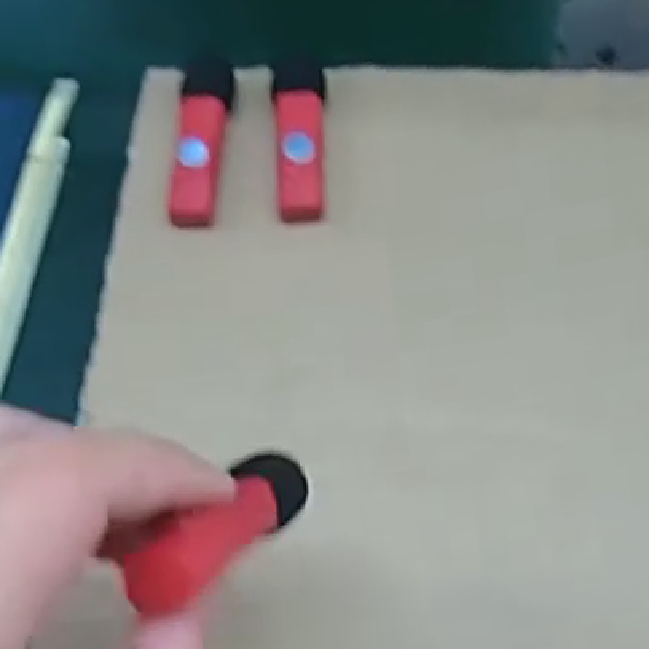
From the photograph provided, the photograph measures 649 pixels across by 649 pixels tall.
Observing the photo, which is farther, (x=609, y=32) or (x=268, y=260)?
(x=609, y=32)

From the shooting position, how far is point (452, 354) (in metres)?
0.35

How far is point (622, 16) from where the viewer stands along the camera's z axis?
0.40 metres

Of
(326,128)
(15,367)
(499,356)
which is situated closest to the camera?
(499,356)

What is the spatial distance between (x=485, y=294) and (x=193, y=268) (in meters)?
0.10

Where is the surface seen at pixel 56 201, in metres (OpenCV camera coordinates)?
(-0.121, -0.055, 0.484)

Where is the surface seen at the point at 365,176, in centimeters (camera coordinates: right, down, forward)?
(1.4, -5.0, 37.0)

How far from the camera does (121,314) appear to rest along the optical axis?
0.36 m

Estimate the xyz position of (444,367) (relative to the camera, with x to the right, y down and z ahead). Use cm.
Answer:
(3.8, 1.4, 34.6)

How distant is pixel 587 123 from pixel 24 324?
0.799 ft

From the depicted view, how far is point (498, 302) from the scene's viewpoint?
0.35 metres

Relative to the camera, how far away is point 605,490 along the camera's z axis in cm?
32.3

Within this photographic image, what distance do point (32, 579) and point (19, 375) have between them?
28.0cm

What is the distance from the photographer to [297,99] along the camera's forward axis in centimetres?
37.5

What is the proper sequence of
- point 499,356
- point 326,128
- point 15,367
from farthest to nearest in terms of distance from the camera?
point 15,367, point 326,128, point 499,356

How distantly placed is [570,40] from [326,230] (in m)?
0.13

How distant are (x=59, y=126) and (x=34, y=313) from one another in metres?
0.10

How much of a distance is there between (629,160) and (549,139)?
0.088 feet

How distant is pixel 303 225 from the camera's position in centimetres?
36.6

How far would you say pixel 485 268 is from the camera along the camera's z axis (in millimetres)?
350

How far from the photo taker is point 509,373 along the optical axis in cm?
34.1

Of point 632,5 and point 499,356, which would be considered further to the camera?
point 632,5
